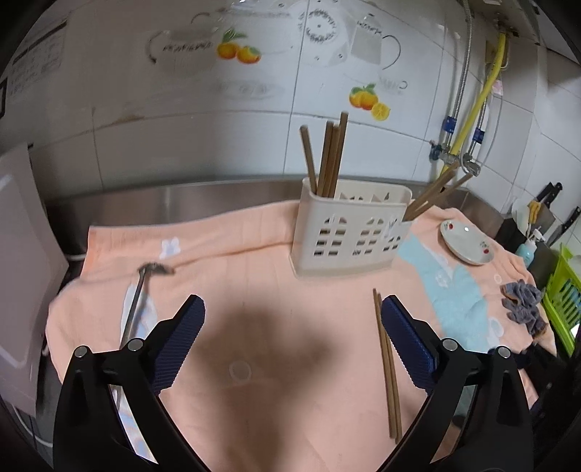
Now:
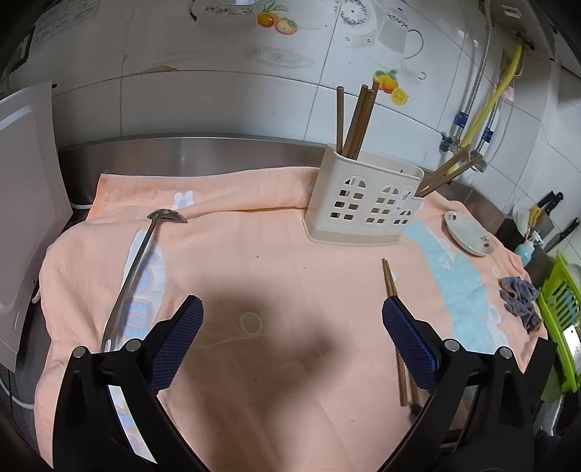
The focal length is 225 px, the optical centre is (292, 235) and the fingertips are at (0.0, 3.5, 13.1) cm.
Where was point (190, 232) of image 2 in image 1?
[179, 282]
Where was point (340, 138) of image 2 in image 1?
[313, 178]
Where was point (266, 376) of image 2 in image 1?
[257, 418]
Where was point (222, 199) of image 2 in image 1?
[208, 244]
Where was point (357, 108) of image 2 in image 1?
[325, 148]
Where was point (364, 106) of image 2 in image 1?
[332, 145]
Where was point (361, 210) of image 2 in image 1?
[345, 245]
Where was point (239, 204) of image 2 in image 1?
[225, 247]
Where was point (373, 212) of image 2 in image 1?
[359, 245]
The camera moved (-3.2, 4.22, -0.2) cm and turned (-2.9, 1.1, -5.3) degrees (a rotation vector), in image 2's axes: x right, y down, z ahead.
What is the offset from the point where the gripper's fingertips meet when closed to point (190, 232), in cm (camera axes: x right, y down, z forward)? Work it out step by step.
Match in image 1: (179, 282)
Lens distortion: too large to triangulate
Depth: about 29.0 cm
Right of the camera: about -14.2 cm
Down from the camera: about -0.4 cm
From the fingertips = (right, down, depth) - fingertips = (-14.2, -0.4, 29.0) - (0.0, 3.5, 13.1) = (-14.2, -3.9, 15.9) cm
Would closing now pinch that exact spot? no
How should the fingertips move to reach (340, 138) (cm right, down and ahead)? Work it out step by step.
Match in image 1: (313, 178)
Lens distortion: too large to triangulate
Depth: about 24.8 cm
Right of the camera: about 5.8 cm
Down from the camera: about -11.7 cm
From the fingertips = (right, down, depth) - fingertips = (5.8, -11.7, 24.8) - (0.0, 3.5, 13.1) = (5.8, -15.2, 11.7) cm
Would closing now pinch that exact spot? no
